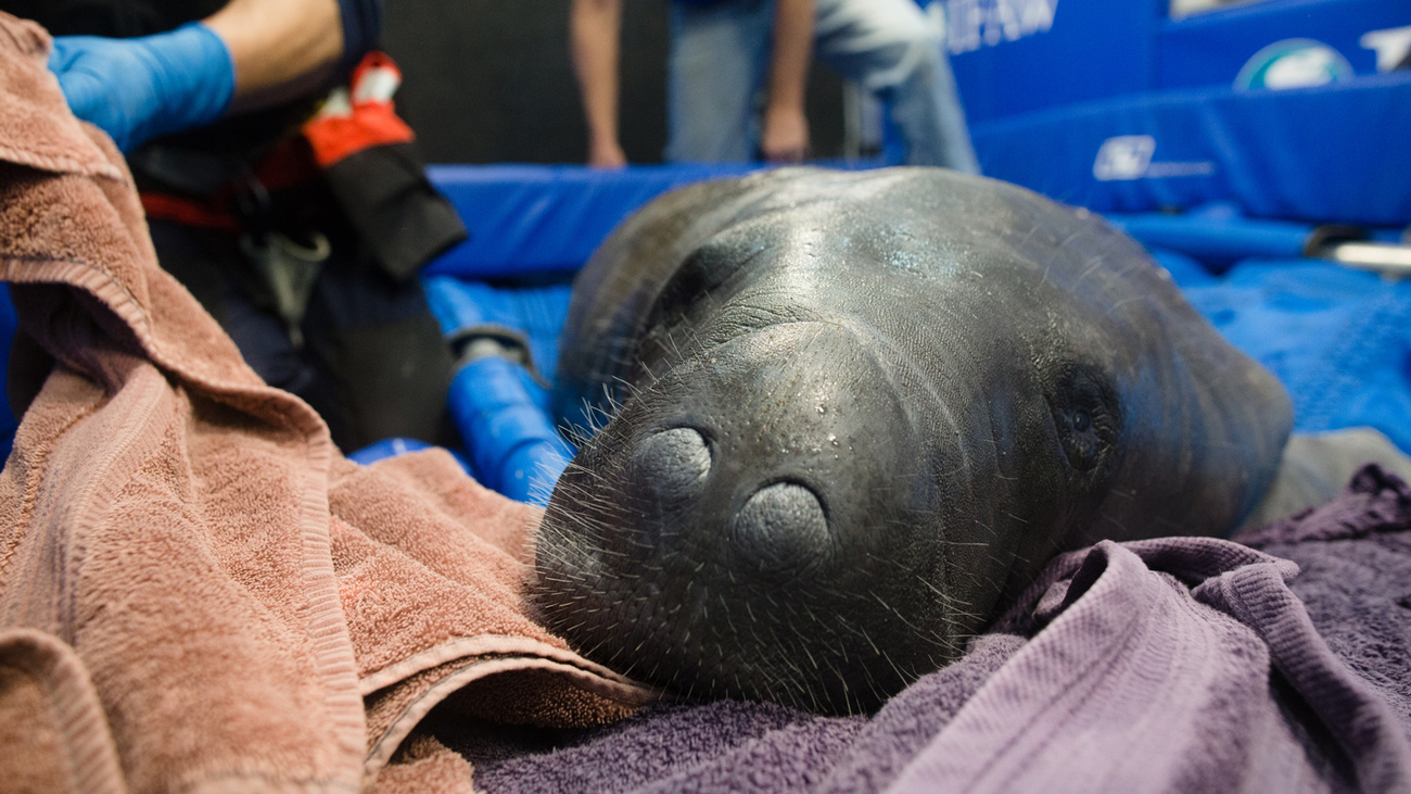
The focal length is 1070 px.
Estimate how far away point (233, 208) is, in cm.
160.4
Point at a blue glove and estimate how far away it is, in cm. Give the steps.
Position in the image: (145, 80)
Edges: (60, 83), (234, 80)
Size in the image = √((234 − 60)² + (83 − 80)²) = 174 px
True size ≈ 19.0 cm
Distance = focal length × true size ÷ size in the image = 1070 × 19.0 ÷ 174 = 116.8 cm
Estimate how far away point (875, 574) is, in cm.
68.2
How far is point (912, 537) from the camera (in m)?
0.702
